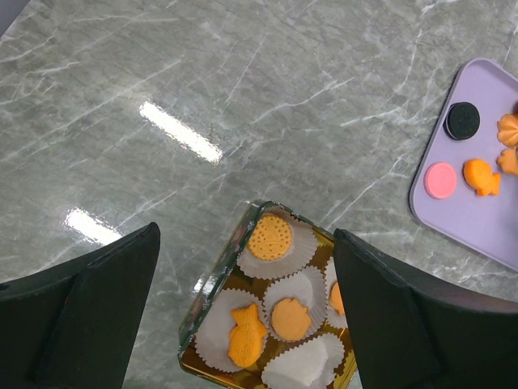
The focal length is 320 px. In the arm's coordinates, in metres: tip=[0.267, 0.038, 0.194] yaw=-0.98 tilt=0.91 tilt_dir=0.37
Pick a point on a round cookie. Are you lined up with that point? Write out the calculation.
Round cookie: at (269, 237)
Where the gripper would land if it went straight down: (205, 212)
Error right in the image ≈ 0.064 m
Error up in the image ≈ -0.025 m
Image right, in the arm's axes = (cos(yaw), sin(yaw)) = (cos(-0.98), sin(-0.98)) = (0.557, -0.830)
Image up, in the arm's axes = (-sin(yaw), cos(yaw)) = (0.830, 0.557)
Move = error right × image right + error up × image up = 0.064 × (0.557, -0.830) + (-0.025) × (0.830, 0.557) = (0.015, -0.067) m
Goal = tip + move = (0.267, 0.038) + (0.015, -0.067) = (0.282, -0.029) m
Length of the move = √(0.015² + (-0.067)²) = 0.069 m
Lined up (within 0.02 m)? 0.069 ≥ 0.02, so no
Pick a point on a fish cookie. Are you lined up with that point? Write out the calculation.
Fish cookie: at (247, 335)
Where the gripper would land if it went straight down: (205, 212)
Error right in the image ≈ 0.041 m
Error up in the image ≈ -0.122 m
Image right, in the arm's axes = (cos(yaw), sin(yaw)) = (cos(-0.98), sin(-0.98)) = (0.557, -0.830)
Image up, in the arm's axes = (-sin(yaw), cos(yaw)) = (0.830, 0.557)
Move = error right × image right + error up × image up = 0.041 × (0.557, -0.830) + (-0.122) × (0.830, 0.557) = (-0.078, -0.102) m
Goal = tip + move = (0.267, 0.038) + (-0.078, -0.102) = (0.189, -0.064) m
Length of the move = √((-0.078)² + (-0.102)²) = 0.128 m
Lined up (within 0.02 m)? 0.128 ≥ 0.02, so no
